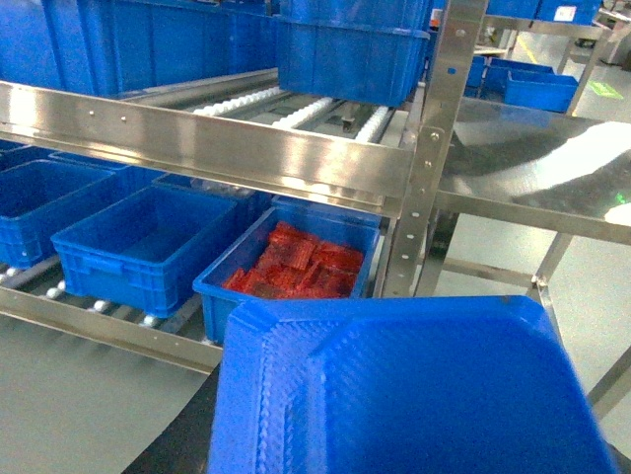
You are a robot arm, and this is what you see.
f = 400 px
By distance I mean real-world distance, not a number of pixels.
Q1. How far is it from point (371, 306) over to point (323, 235)? A rough figure will do. Tell me briefly.
A1. The distance separating point (371, 306) and point (323, 235) is roughly 1.14 m.

Q2. Point (237, 15) vs point (254, 182): is the first one farther from the camera? True or false?
A2. True.

Q3. Camera distance of point (371, 306)? A rough figure will do. Tell me briefly.
A3. The scene depth at point (371, 306) is 0.08 m.

Q4. Identify the one closer to the camera: point (304, 69) or point (413, 424). Answer in a sentence.
A4. Point (304, 69) and point (413, 424) differ in depth, and the closer of them is point (413, 424).

